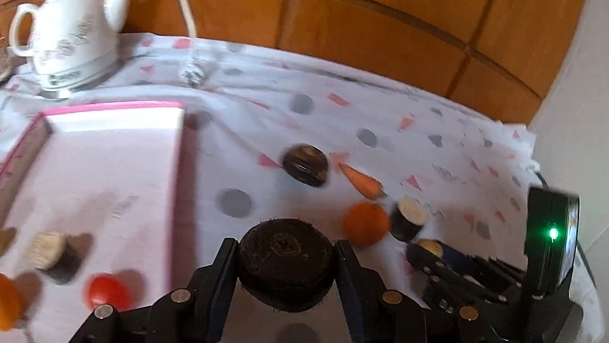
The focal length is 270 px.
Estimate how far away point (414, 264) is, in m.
0.205
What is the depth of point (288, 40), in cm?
43.9
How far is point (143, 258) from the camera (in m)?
0.160
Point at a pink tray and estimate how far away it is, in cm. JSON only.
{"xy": [91, 174], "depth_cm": 19.7}
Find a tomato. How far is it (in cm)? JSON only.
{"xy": [103, 288], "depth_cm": 11.7}
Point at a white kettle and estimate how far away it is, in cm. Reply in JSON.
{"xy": [96, 18], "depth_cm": 25.2}
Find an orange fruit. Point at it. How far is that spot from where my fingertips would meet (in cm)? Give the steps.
Where the fingertips would meet: pixel (284, 244), depth ~ 13.1 cm
Orange fruit: pixel (365, 223), depth ~ 20.1 cm
Forward = object depth - fingertip depth = 20.1 - 13.1 = 7.0 cm
Right of the fingertips ~ 6.4 cm
Down from the fingertips ~ 0.4 cm
Straight-line distance = sqrt(forward**2 + right**2 + down**2) = sqrt(7.0**2 + 6.4**2 + 0.4**2) = 9.5 cm
